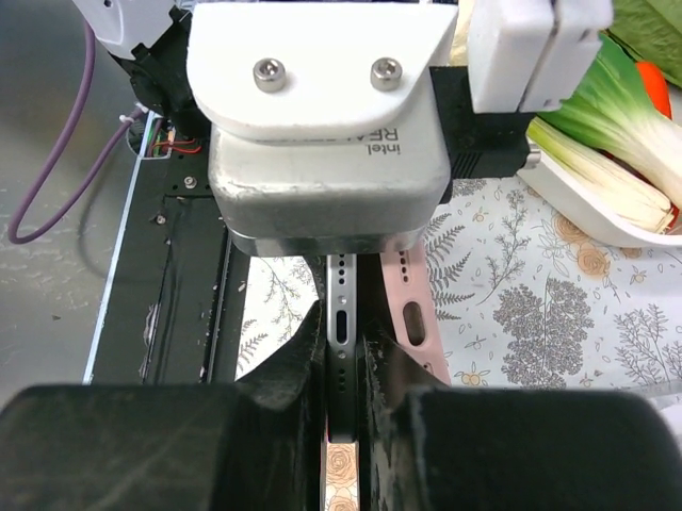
Could you work out the distance between the spot at pixel (131, 43) and the spot at pixel (388, 197) in inches? Leave out the unit.
Answer: 14.8
What's the distance to the spot at pixel (654, 50) from the camera position in inches? Leave out the unit.
Answer: 16.6
What distance separates the spot at pixel (541, 318) from the spot at pixel (489, 116) in inches? Leave out the unit.
Answer: 14.5
From this vantage point, how far off is the spot at pixel (388, 197) in inches? Leave out the unit.
Answer: 2.8
Tell me which of the spot at pixel (541, 318) and the spot at pixel (489, 116) sits nearer to the lens.
Answer: spot at pixel (489, 116)
